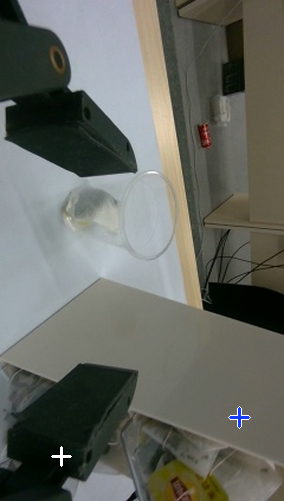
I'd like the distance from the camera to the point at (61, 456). 66 millimeters
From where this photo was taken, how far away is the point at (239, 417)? 135 millimeters
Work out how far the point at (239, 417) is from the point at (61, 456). 107 millimeters
